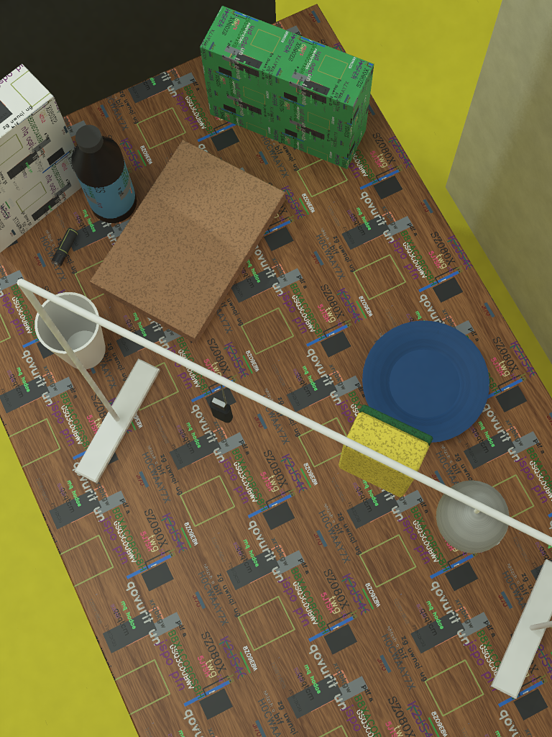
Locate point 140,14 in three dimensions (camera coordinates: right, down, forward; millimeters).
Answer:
(-202, -529, 1563)

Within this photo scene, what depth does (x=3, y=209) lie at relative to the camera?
4.224ft

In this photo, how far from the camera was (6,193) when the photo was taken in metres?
1.268

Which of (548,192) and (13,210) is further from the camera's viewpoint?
(548,192)

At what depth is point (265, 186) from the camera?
135.6cm

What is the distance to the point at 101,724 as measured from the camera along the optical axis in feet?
6.800

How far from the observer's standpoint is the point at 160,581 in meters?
1.241

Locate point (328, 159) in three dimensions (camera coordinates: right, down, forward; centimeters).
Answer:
(7.0, -27.6, 138.3)

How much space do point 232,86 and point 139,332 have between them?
33.0 cm

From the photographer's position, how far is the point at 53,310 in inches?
49.29

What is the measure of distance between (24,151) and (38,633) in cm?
121.2

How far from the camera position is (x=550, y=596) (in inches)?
47.87

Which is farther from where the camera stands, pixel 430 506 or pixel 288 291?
pixel 288 291

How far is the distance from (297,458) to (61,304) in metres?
0.517

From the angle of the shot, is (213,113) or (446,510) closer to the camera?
(446,510)

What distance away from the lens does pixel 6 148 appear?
1.195 meters

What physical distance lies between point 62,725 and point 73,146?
4.145 feet
